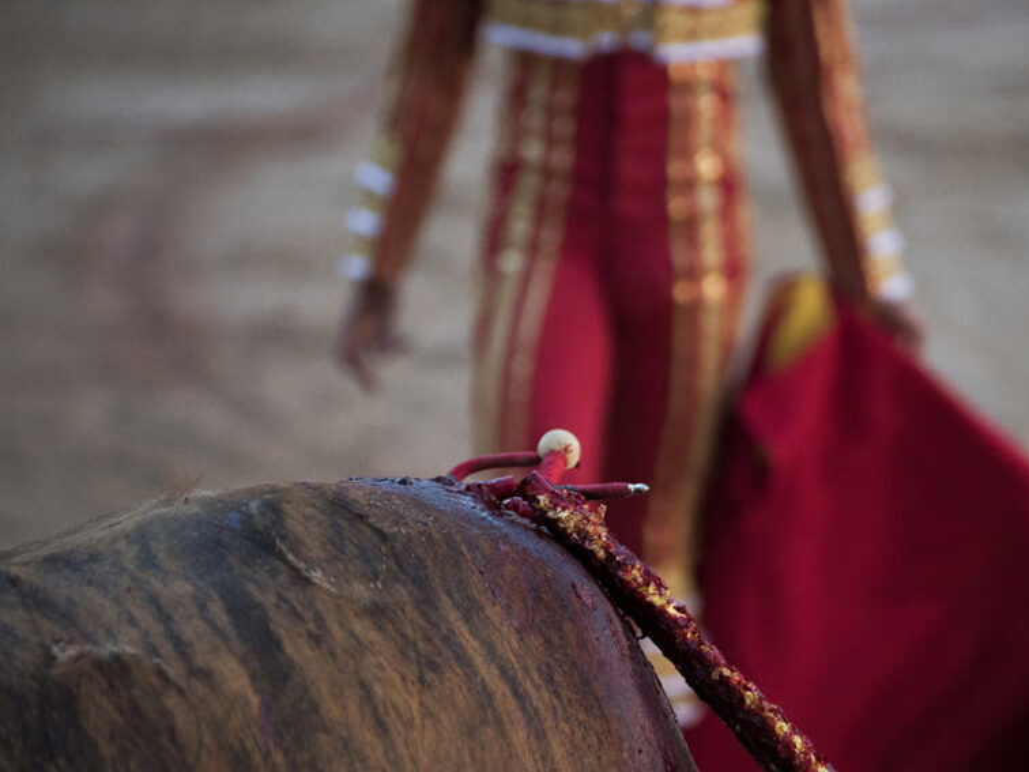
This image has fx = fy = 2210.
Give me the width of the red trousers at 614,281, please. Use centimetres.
34.0 centimetres.
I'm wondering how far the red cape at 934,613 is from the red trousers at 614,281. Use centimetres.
59.6 centimetres.
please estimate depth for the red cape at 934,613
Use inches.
107.3 inches.
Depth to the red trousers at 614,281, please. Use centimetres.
287.8 centimetres.
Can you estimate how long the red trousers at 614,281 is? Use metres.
0.706 metres.
